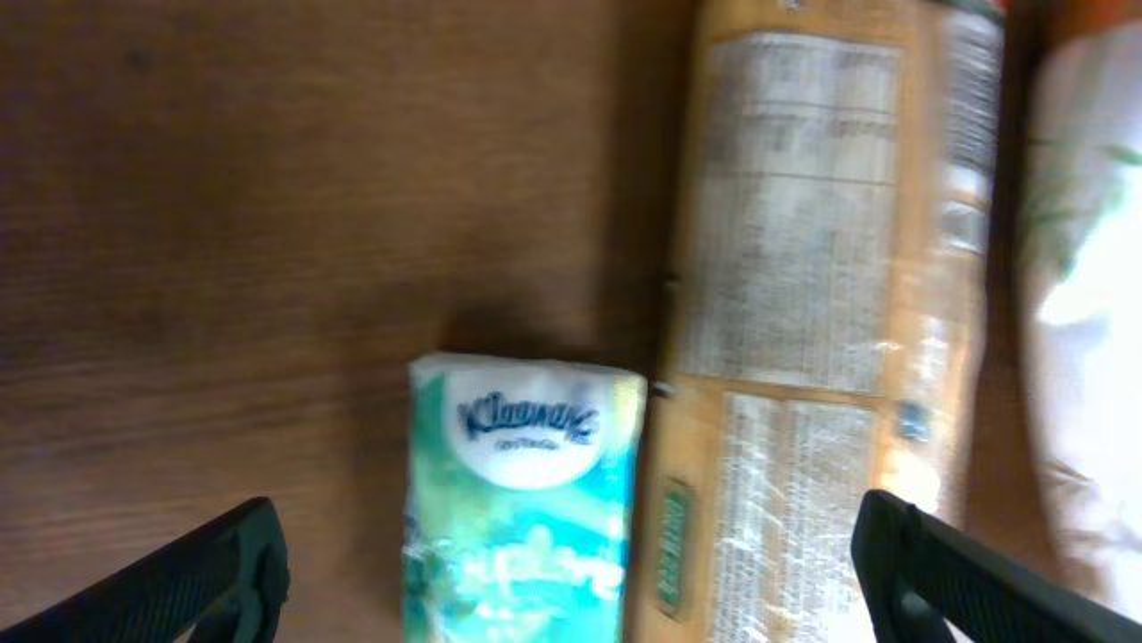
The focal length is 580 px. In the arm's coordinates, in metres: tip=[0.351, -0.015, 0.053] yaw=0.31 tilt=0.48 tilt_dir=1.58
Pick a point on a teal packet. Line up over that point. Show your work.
Teal packet: pixel (525, 425)
Where the gripper would land: (549, 484)
Offset right in the picture: about -0.005 m
Offset up in the picture: about 0.012 m
Picture right, in the arm's axes = (cos(yaw), sin(yaw)) = (cos(0.31), sin(0.31)) = (0.952, 0.305)
Picture up, in the arm's axes = (-sin(yaw), cos(yaw)) = (-0.305, 0.952)
Move = offset right * picture right + offset up * picture up = -0.005 * (0.952, 0.305) + 0.012 * (-0.305, 0.952) = (-0.008, 0.010) m
New position = tip + move = (0.351, -0.015) + (-0.008, 0.010) = (0.343, -0.005) m
Distance to move = sqrt((-0.008)^2 + 0.010^2) = 0.013 m
Lined up before moving (within 0.02 m)? 0.013 < 0.02, so yes
